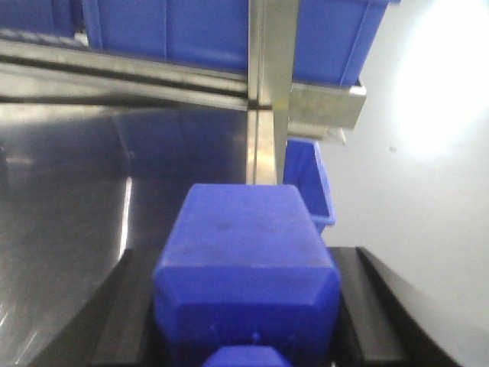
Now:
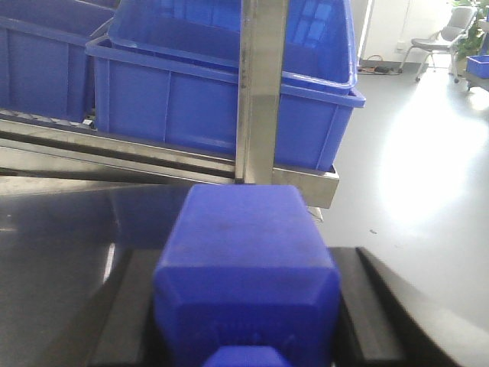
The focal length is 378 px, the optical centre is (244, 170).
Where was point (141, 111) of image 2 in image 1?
[137, 21]
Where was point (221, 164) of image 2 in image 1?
[232, 82]
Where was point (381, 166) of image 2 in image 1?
[406, 74]
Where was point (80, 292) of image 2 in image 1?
[84, 232]
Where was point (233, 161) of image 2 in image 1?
[245, 79]
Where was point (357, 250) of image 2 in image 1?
on the gripper
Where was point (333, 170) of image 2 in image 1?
[359, 84]
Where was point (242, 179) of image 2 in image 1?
[256, 100]
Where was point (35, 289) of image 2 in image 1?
[36, 230]
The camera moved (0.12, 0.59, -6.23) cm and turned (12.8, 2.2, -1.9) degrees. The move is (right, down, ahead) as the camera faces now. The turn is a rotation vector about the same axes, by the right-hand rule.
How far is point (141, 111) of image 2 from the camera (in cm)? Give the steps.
Match in image 1: (137, 21)
Lens distortion: small
With the camera's turn undone = (137, 21) rotated by (-12.8, -2.2, 1.9) degrees = (131, 108)
Shift in x = 131 - 141 = -10 px
Pixels from centre = 131 - 244 = -113 px
Depth = (focal length · move right - pixels from centre · move ahead) / shift = (378 · 0.12 - (-113) · (-6.23)) / (-10) = (45.36 - 703.99) / (-10) = -658.63 / (-10) = 65.9 cm
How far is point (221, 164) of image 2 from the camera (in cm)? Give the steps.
Match in image 1: (232, 82)
Lens distortion: small
With the camera's turn undone = (232, 82) rotated by (-12.8, -2.2, 1.9) degrees = (219, 167)
Shift in y = 167 - 164 = 3 px, too small to triangulate
Depth ≈ 67.8 cm
